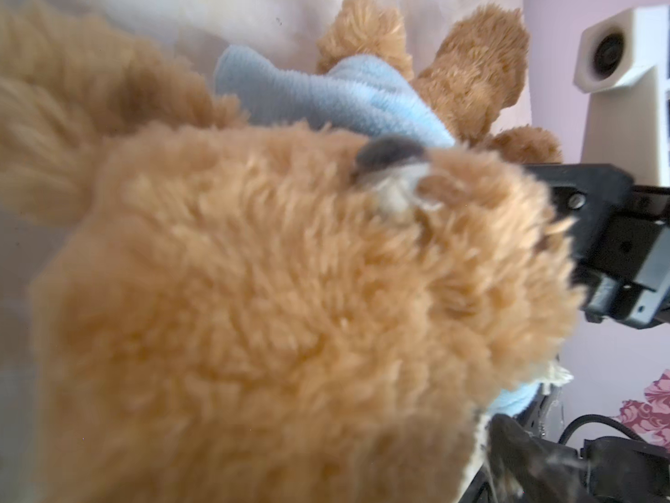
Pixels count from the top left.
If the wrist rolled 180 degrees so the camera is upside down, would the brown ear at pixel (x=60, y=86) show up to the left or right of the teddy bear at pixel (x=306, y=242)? right
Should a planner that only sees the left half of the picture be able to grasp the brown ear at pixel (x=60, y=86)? yes
